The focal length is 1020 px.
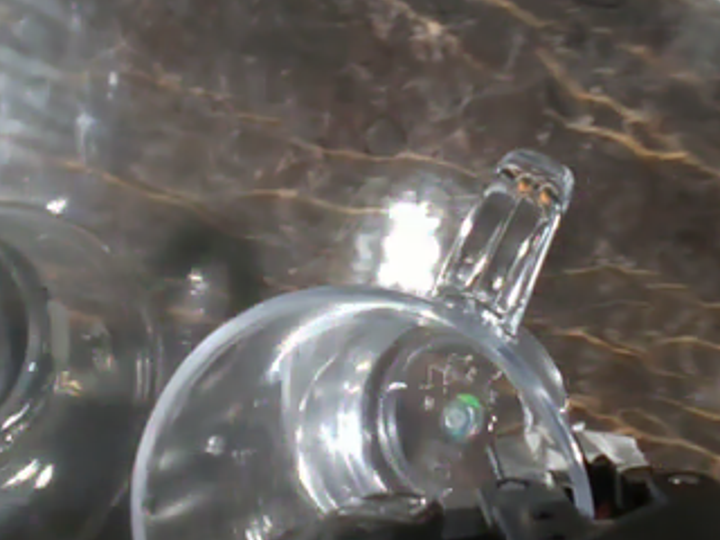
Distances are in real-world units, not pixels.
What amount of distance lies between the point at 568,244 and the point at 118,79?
23.3cm

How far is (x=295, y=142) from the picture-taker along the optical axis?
397 mm

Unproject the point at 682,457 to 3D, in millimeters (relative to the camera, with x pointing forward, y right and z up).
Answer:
(543, 172, -100)

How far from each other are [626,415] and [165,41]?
29.9cm

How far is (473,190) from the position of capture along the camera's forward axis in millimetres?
450

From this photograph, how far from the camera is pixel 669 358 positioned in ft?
1.751

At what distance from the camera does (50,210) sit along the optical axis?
345 mm

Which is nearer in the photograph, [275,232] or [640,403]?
[275,232]

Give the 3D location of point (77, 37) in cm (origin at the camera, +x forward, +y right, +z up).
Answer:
(34.6, -9.6, 7.9)

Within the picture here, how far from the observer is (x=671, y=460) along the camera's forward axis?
53.8cm

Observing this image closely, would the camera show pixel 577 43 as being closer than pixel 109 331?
No

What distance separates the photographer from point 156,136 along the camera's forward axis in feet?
1.196

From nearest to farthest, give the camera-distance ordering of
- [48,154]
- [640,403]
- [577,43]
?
[48,154] → [577,43] → [640,403]

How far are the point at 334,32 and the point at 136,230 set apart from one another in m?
0.114

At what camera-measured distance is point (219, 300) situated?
383 millimetres

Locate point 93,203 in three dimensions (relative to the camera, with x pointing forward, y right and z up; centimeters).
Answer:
(35.3, -9.2, 2.3)

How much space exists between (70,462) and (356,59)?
188 mm

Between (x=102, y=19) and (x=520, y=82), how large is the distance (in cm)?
19.8

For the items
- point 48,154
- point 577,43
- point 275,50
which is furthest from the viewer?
point 577,43

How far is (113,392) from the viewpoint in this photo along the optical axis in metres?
0.361

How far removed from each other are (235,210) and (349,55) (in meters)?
0.081

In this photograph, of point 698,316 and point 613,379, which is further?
point 698,316

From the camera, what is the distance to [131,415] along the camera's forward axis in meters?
0.366
